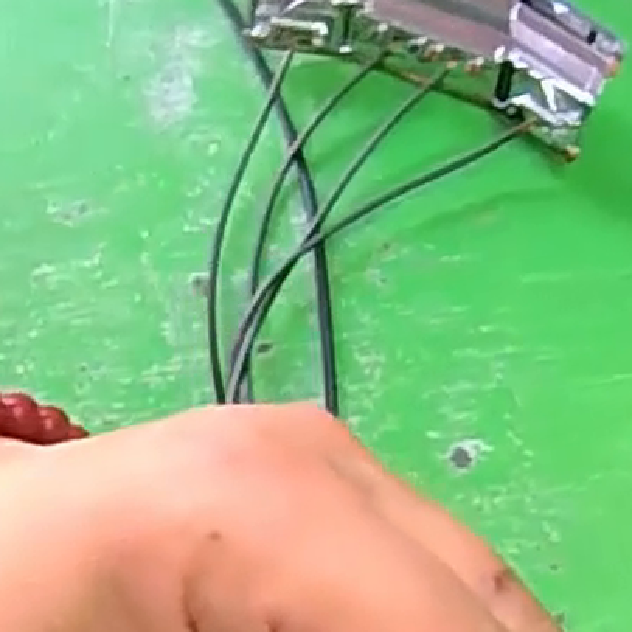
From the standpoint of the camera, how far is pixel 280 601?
13.9 cm

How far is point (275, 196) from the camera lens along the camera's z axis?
299 millimetres

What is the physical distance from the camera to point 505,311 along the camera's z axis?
27.9 centimetres

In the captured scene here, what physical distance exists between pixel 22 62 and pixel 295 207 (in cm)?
9.1

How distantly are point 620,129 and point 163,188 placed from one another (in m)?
0.120

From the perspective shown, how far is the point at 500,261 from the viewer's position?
28.5 centimetres

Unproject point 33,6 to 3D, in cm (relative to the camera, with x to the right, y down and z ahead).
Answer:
(-8.0, -8.8, 33.3)

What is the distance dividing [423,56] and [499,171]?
0.038 m

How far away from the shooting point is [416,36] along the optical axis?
0.989ft

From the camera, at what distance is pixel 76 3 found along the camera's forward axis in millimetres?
332

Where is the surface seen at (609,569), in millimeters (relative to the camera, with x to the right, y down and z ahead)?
(64, 55, 253)

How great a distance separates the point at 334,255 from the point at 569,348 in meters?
0.062

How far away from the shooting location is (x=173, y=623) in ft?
0.479

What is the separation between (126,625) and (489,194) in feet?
0.567

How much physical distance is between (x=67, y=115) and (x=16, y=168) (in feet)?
0.067

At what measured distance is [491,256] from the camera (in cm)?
28.5

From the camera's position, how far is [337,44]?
30.9 centimetres

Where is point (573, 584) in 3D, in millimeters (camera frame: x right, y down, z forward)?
(56, 58, 253)
